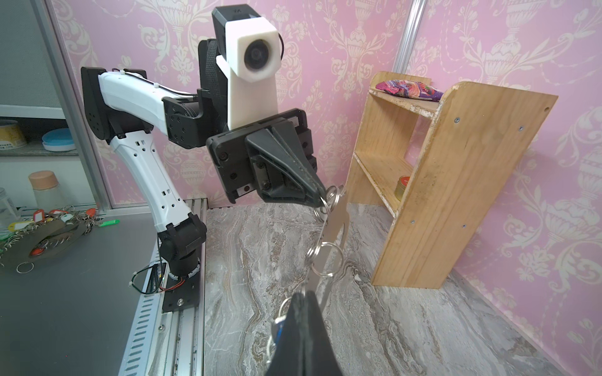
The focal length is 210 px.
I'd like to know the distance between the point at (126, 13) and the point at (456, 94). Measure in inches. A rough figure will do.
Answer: About 30 in apart.
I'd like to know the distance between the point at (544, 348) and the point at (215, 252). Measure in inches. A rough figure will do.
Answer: About 33 in apart.
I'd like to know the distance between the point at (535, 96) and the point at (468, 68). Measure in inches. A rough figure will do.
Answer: About 13 in apart.
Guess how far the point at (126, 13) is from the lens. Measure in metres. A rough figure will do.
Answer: Roughly 0.52 m from the viewpoint.
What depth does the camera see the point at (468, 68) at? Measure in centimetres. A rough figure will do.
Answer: I'd estimate 62 cm.
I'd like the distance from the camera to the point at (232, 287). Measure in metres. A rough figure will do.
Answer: The point at (232, 287) sits about 0.51 m away.
